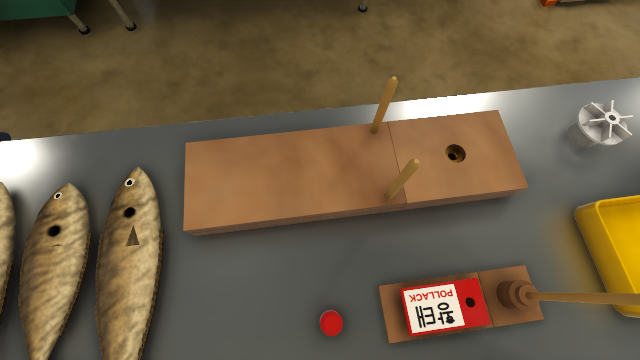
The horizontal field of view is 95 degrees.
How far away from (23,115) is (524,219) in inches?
74.97

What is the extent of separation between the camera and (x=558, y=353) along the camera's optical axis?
32.4 centimetres

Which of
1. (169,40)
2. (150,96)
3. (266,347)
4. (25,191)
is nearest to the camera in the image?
(266,347)

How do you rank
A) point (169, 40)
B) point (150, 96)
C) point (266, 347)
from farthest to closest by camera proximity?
point (169, 40) → point (150, 96) → point (266, 347)

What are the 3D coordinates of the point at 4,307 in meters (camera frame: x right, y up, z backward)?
(-0.344, -0.139, -0.321)

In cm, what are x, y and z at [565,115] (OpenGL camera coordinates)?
(35.9, 9.4, -43.1)

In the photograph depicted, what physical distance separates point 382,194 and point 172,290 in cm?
26.6

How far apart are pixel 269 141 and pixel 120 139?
0.698 feet

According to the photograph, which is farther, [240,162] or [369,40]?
[369,40]

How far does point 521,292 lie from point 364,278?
0.165m

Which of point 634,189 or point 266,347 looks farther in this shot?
point 634,189

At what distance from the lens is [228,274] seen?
34.4 centimetres

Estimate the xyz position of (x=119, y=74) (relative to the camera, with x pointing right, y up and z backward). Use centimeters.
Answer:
(-97.1, 51.1, -142.5)

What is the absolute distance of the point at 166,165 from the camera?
39.0 centimetres

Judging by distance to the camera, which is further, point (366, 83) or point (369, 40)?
point (369, 40)

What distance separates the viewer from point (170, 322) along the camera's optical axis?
326 millimetres

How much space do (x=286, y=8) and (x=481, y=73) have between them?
107.6 centimetres

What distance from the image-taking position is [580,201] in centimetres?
38.5

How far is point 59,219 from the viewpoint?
0.344 m

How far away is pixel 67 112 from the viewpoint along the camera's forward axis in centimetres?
134.7

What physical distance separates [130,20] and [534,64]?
2.066 m

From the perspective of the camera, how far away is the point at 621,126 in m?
0.374

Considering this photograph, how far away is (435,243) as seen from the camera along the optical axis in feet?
1.189
